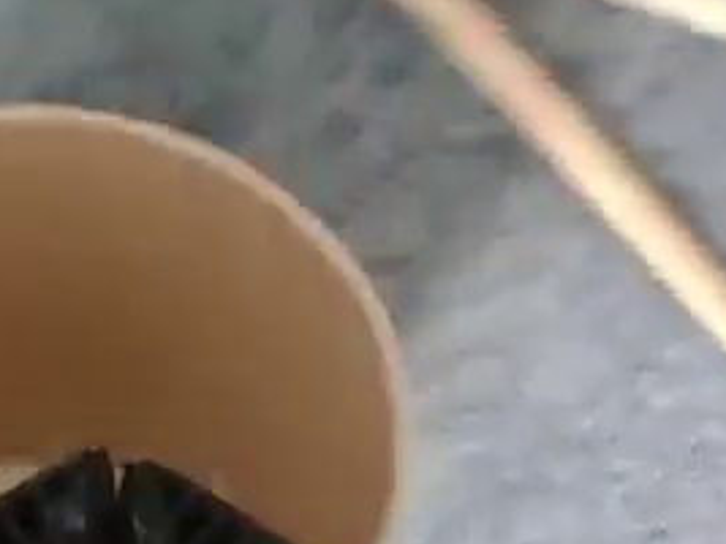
How far from the camera would you say the surface at (x=613, y=281) is? Use a full sentence.
Answer:
By my estimate, the surface at (x=613, y=281) is 17.9 cm from the camera.
Could you estimate how far the surface at (x=553, y=115) is from the camera? Use a full sentence.
Answer:
The surface at (x=553, y=115) appears at a camera distance of 16.4 cm.
For the log: distance between the surface at (x=417, y=330) and the surface at (x=553, y=115)? Use a full sentence.
Answer:
A straight line from the surface at (x=417, y=330) to the surface at (x=553, y=115) would be 4.0 cm long.
What is the direct line distance between the surface at (x=504, y=183) and the surface at (x=659, y=213)? Use a full sentence.
Answer:
The distance from the surface at (x=504, y=183) to the surface at (x=659, y=213) is 2.0 cm.
What's the distance from my viewpoint to the surface at (x=659, y=213)? Use a full sentence.
Answer:
From the lens, the surface at (x=659, y=213) is about 17.1 cm away.
Estimate the distance that separates the surface at (x=452, y=12) and the surface at (x=626, y=224). Use a full sentence.
Answer:
The estimated distance from the surface at (x=626, y=224) to the surface at (x=452, y=12) is 3.8 cm.
